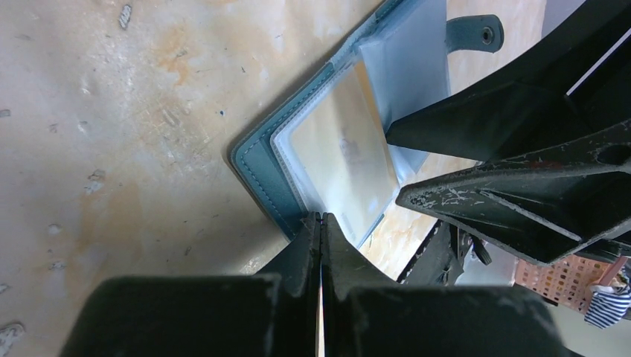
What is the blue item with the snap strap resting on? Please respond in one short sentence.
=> The blue item is resting on a worn, stained, light-coloured surface.
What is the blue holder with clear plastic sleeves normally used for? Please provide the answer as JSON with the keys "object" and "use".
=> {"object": "blue holder with clear plastic sleeves", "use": "storing and protecting cards"}
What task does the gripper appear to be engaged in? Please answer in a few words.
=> Handling a blue card holder
What's the distance to pixel 271,81 from the camera position? Give it in cm. Format: JSON
=> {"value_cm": 11.9}
From this vantage point, how far off is the card holder located at 257,160? Give it in cm. Format: JSON
=> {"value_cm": 12.0}
What is the depth value of pixel 332,39? Give it in cm. Format: JSON
=> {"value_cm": 13.9}
By what amount is pixel 444,152 deeper than pixel 279,79? Give it in cm. Format: JSON
=> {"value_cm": 6.5}
